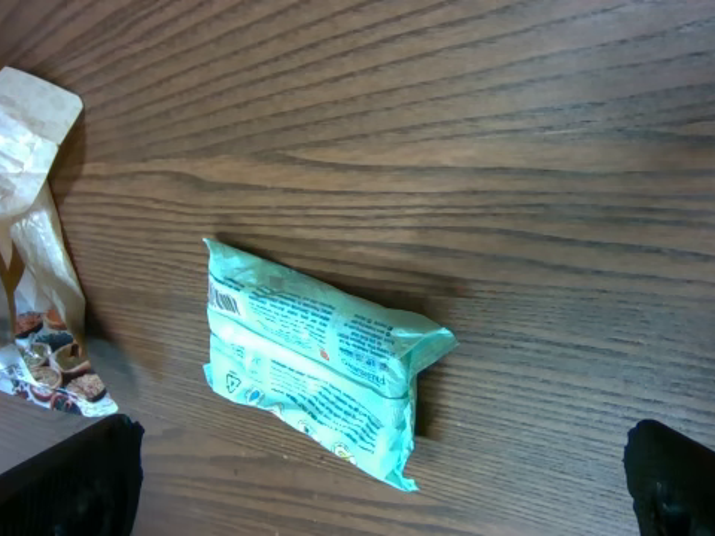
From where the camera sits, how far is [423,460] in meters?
0.218

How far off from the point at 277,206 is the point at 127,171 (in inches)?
3.88

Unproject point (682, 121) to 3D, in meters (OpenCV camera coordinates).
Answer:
(0.094, -0.042, 0.130)

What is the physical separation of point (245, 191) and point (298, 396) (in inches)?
3.74

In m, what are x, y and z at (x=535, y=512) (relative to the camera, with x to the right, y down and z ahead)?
(0.075, 0.102, 0.195)

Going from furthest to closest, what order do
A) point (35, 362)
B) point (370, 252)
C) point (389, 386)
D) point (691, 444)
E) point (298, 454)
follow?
point (35, 362)
point (298, 454)
point (370, 252)
point (389, 386)
point (691, 444)

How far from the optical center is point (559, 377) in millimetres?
173

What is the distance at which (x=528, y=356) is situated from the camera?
177 mm

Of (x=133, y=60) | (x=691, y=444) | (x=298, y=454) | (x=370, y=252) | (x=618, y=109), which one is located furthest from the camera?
(x=298, y=454)

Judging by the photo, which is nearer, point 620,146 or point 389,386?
point 620,146

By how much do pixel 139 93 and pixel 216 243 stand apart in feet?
0.277

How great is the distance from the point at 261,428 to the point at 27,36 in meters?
0.244

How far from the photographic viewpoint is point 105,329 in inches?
12.56

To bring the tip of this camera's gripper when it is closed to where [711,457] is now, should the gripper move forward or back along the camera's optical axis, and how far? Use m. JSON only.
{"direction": "back", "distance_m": 0.024}

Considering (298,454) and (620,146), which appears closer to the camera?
(620,146)

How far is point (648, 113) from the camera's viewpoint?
0.134 m

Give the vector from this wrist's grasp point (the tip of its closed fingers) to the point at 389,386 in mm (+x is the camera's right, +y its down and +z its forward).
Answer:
(5, 9, 82)

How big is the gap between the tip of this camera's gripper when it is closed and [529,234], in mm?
97

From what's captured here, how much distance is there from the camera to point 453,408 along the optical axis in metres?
0.201

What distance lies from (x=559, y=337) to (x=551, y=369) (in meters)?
0.014

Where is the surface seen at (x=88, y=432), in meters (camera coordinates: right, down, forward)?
(-0.046, 0.028, 0.086)

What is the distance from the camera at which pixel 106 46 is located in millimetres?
241

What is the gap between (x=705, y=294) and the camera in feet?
0.459

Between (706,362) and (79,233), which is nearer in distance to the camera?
(706,362)

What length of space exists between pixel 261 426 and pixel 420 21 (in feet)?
0.706

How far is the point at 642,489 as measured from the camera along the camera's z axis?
0.085m

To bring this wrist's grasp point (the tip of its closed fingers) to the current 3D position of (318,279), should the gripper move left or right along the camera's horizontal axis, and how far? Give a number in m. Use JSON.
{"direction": "left", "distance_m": 0.025}
